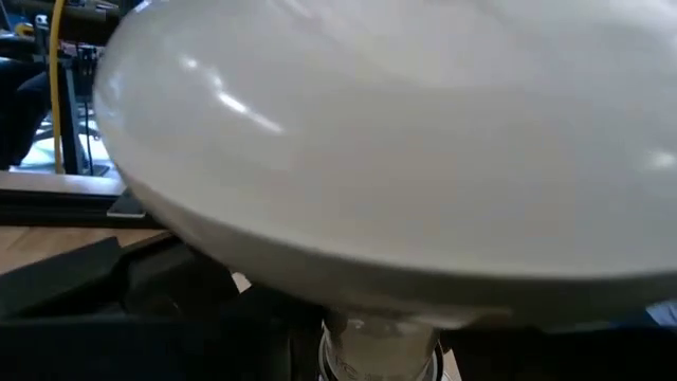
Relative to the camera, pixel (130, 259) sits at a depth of 0.126 m.
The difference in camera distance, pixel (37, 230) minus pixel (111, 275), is 0.372 m.
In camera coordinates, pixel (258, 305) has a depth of 0.066 m.
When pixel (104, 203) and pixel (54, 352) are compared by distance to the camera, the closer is pixel (54, 352).
